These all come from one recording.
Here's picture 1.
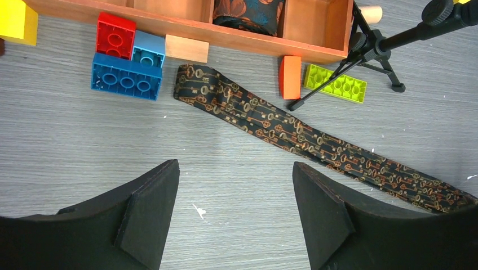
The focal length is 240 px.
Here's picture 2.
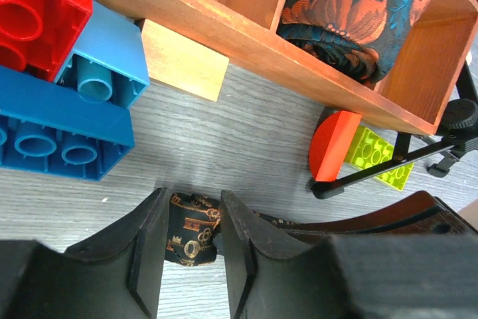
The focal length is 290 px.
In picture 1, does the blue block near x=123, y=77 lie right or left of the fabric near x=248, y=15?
left
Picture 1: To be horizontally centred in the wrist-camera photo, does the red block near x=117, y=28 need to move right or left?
right
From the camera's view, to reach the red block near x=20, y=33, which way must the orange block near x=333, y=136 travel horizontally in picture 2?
left
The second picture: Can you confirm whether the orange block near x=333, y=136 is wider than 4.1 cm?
nope
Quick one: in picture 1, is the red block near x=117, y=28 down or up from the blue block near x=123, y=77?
up
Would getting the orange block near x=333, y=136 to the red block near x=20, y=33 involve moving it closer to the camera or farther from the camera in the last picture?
closer
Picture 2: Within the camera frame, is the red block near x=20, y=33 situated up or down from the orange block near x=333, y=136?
up
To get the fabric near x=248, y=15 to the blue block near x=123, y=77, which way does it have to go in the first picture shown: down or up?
down
